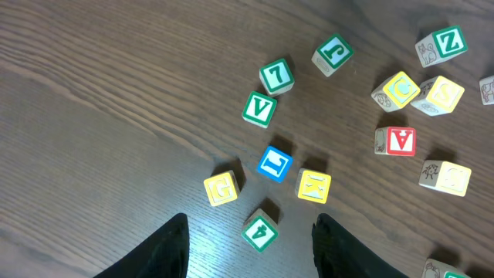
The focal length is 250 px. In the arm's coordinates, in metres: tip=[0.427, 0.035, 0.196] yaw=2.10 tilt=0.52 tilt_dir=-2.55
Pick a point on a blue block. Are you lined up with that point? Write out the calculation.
Blue block: at (273, 167)
Going straight down, the gripper lands at: (253, 179)
Error right in the image ~ 0.021 m
Error up in the image ~ 0.017 m
Image right, in the arm's axes = (cos(yaw), sin(yaw)) = (cos(2.10), sin(2.10)) = (-0.505, 0.863)
Image up, in the arm's axes = (-sin(yaw), cos(yaw)) = (-0.863, -0.505)
Move = error right * image right + error up * image up = 0.021 * (-0.505, 0.863) + 0.017 * (-0.863, -0.505) = (-0.025, 0.010) m
Goal = tip + move = (0.427, 0.035) + (-0.025, 0.010) = (0.402, 0.045) m
Distance to move = sqrt((-0.025)**2 + 0.010**2) = 0.027 m
Lined up (within 0.02 m)? 0.027 >= 0.02, so no
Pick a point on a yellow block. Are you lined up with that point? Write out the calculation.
Yellow block: at (220, 184)
Going straight down, the gripper lands at: (253, 179)
Error right in the image ~ -0.036 m
Error up in the image ~ -0.003 m
Image right, in the arm's axes = (cos(yaw), sin(yaw)) = (cos(2.10), sin(2.10)) = (-0.505, 0.863)
Image up, in the arm's axes = (-sin(yaw), cos(yaw)) = (-0.863, -0.505)
Move = error right * image right + error up * image up = -0.036 * (-0.505, 0.863) + (-0.003) * (-0.863, -0.505) = (0.021, -0.030) m
Goal = tip + move = (0.427, 0.035) + (0.021, -0.030) = (0.448, 0.005) m
Distance to move = sqrt(0.021**2 + (-0.030)**2) = 0.037 m
Lined up (within 0.02 m)? 0.037 >= 0.02, so no
